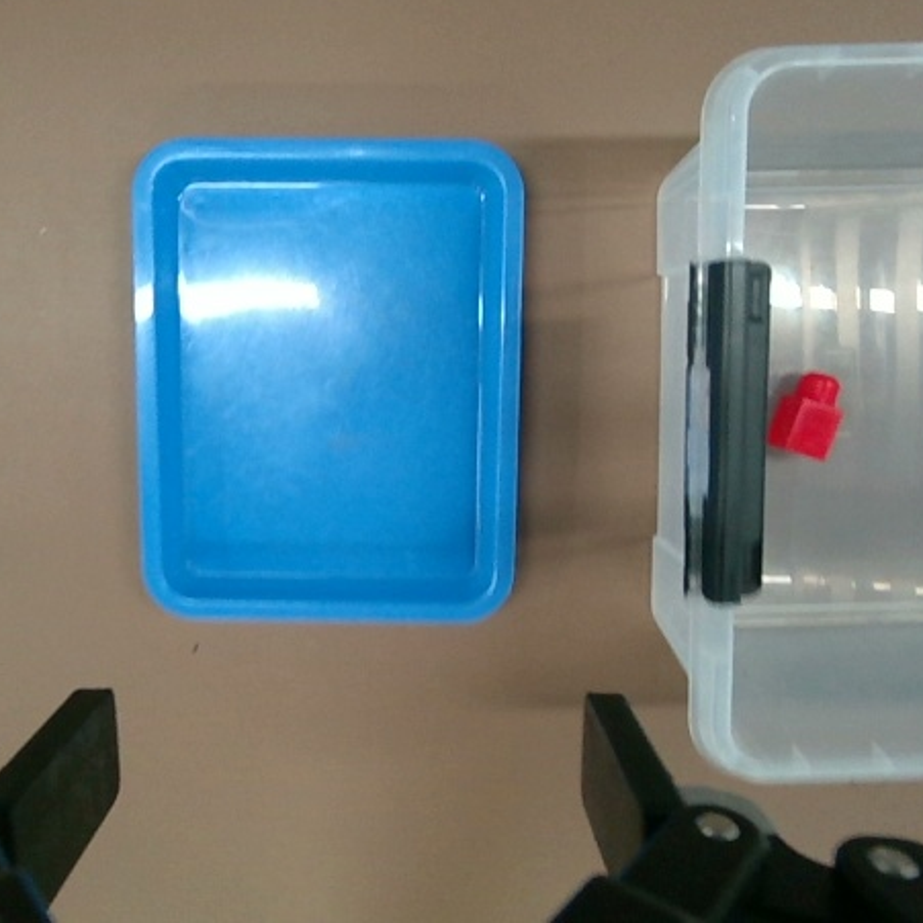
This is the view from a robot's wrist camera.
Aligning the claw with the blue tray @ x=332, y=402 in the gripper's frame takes 39 mm to the left and 54 mm up.
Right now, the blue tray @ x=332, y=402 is 422 mm from the gripper tips.
